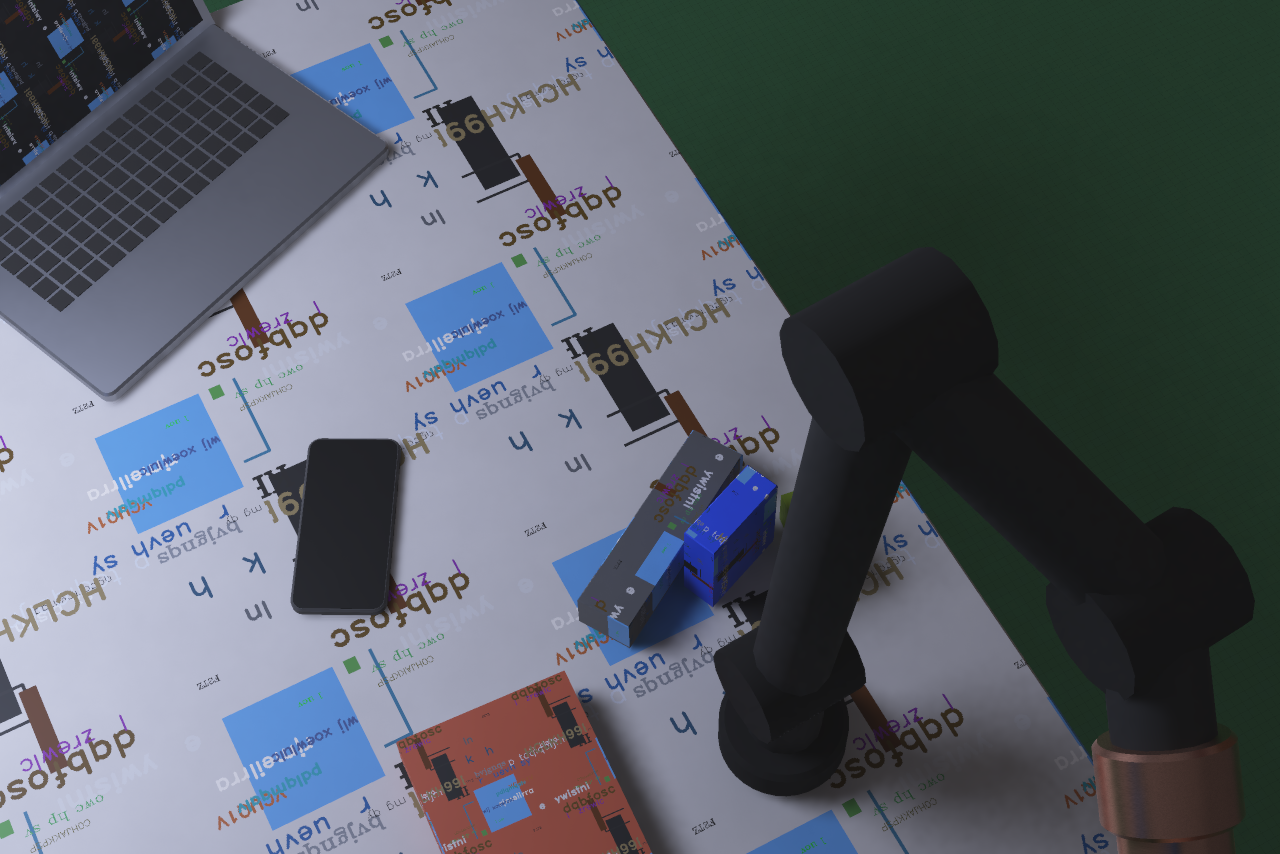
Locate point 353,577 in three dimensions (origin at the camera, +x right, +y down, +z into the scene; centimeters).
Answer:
(-21.5, 11.3, 156.6)

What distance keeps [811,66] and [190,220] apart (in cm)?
139.1

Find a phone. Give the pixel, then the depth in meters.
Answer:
[346, 527], 1.588 meters

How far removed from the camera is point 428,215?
1.75 meters

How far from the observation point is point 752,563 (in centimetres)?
157.5

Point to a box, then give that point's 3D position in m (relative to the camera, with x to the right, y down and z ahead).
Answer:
(656, 540), at (0.012, 0.084, 1.546)

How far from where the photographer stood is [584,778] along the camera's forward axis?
145.8 centimetres

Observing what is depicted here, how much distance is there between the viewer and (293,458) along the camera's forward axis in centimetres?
163.0

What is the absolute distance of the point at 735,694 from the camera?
1.40 meters

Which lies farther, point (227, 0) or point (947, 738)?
point (227, 0)

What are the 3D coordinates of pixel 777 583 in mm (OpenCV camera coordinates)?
(81, 93, 1235)

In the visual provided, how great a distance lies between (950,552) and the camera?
1.58 m

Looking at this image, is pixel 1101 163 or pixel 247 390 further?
pixel 1101 163

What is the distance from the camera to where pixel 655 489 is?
1.57 meters

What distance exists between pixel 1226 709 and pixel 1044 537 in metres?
1.53

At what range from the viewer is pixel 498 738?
1474 millimetres

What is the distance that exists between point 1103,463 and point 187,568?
1375mm

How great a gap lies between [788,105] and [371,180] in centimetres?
123.7

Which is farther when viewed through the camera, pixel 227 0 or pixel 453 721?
pixel 227 0
